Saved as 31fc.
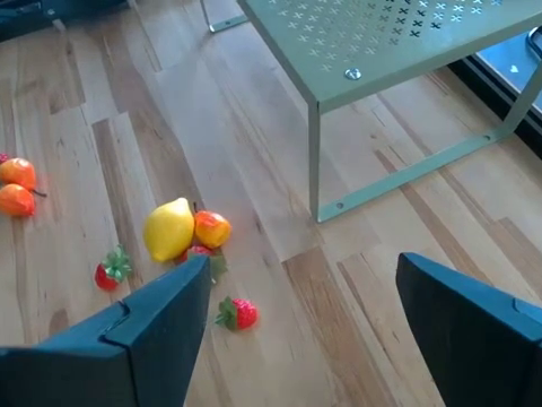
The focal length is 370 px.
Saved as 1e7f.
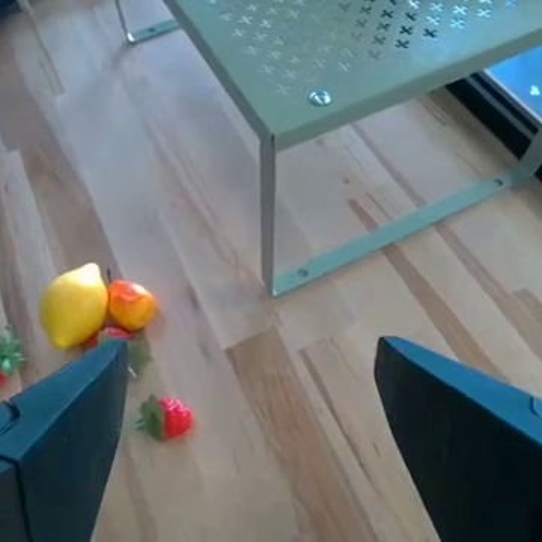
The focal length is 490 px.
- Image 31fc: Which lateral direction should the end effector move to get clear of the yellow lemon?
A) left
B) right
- B
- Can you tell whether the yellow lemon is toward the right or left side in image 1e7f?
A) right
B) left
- B
